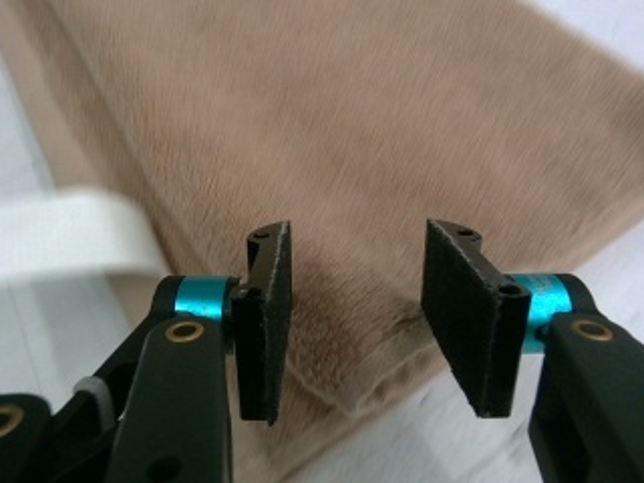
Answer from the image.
Which is closest to the camera between the spot at (121,210) and the spot at (461,302)? Answer: spot at (461,302)
So is the spot at (77,131) further from the camera than 9 inches, would you say? Answer: No.
depth from camera for the spot at (234,268)
(in inches) Answer: 4.9
What's the distance from my viewpoint to the spot at (115,75) in inches? Answer: 7.2
What's the additional depth of the spot at (135,35) compared with the spot at (220,145) in inches? Answer: 1.3
